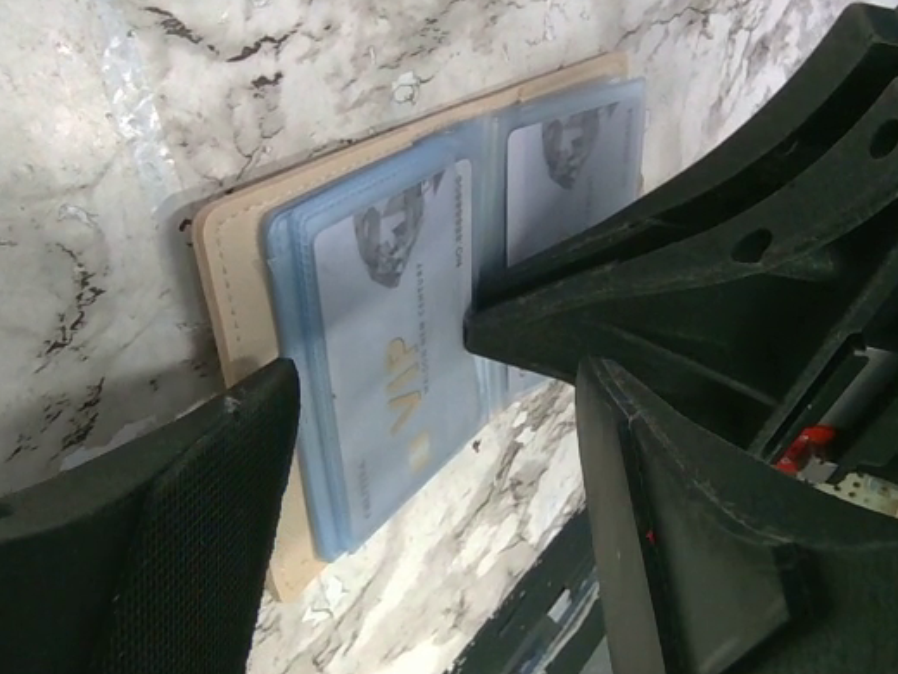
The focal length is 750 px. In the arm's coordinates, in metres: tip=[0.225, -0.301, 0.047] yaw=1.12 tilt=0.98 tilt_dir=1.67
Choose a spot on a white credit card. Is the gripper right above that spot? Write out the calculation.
White credit card: at (392, 254)
Where the gripper would land: (341, 333)
Error right in the picture ≈ 0.017 m
Error up in the picture ≈ 0.013 m
Picture right, in the arm's axes = (cos(yaw), sin(yaw)) = (cos(1.12), sin(1.12)) = (0.436, 0.900)
Picture up, in the arm's axes = (-sin(yaw), cos(yaw)) = (-0.900, 0.436)
Move = error right × picture right + error up × picture up = 0.017 × (0.436, 0.900) + 0.013 × (-0.900, 0.436) = (-0.004, 0.021) m
Goal = tip + move = (0.225, -0.301) + (-0.004, 0.021) = (0.221, -0.280) m
Distance to move = √((-0.004)² + 0.021²) = 0.021 m
Lined up (within 0.02 m)? 0.021 ≥ 0.02, so no
